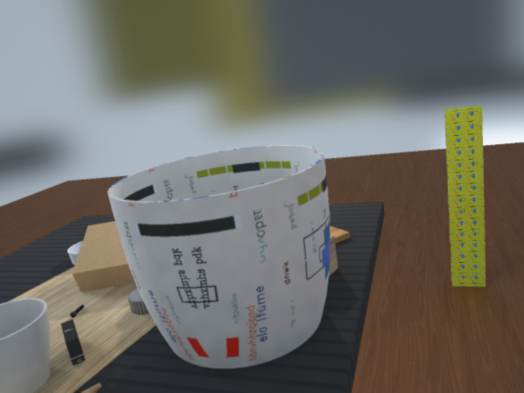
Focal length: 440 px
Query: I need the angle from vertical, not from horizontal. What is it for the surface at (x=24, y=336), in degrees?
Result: 7
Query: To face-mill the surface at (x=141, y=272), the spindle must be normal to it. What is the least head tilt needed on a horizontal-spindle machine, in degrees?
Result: 4
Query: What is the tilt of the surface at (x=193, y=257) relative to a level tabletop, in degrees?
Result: 88
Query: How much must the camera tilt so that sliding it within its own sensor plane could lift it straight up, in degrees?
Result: 16
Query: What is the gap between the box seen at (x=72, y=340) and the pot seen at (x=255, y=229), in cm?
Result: 7.8
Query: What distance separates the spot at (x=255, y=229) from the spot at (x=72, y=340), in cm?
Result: 24.8
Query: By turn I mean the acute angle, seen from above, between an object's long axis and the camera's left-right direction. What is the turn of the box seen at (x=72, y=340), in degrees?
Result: 60
